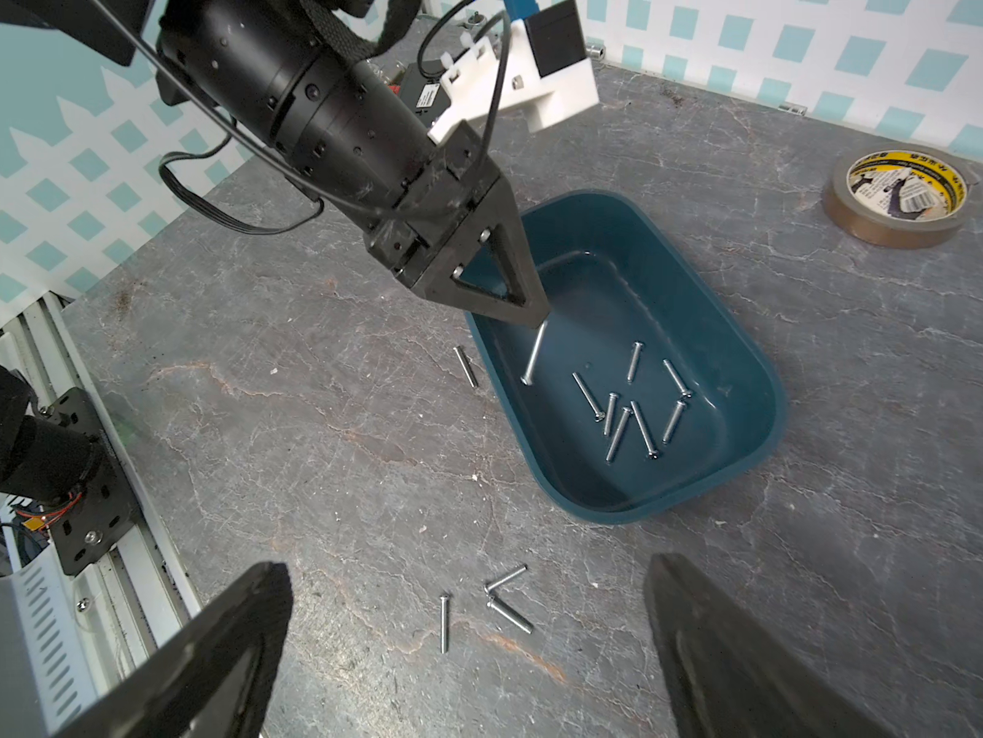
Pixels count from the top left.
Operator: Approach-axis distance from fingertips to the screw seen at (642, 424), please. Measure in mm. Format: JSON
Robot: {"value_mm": 205}
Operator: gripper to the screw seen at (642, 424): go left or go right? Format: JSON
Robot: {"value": "right"}
